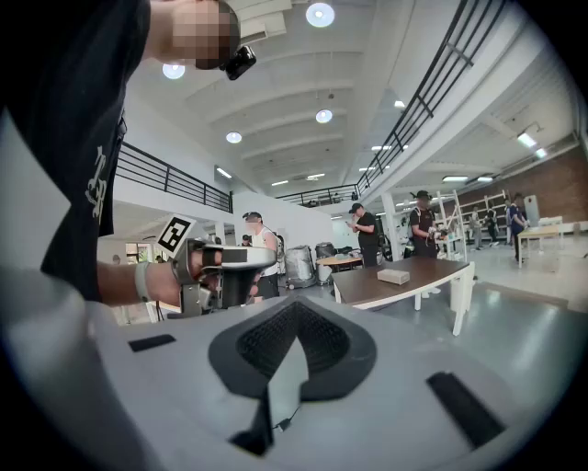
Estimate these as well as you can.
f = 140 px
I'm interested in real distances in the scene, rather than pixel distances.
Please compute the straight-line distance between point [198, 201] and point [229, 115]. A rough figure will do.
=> about 3.5 m
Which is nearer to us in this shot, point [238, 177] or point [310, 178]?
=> point [238, 177]
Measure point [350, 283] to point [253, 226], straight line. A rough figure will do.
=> about 1.6 m
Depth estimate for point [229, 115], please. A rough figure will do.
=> about 4.1 m
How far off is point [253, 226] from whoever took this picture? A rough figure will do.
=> about 2.1 m
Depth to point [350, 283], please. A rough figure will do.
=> about 1.1 m
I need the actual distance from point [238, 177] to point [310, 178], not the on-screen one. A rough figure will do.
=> about 4.8 m
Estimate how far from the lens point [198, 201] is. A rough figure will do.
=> about 4.1 m
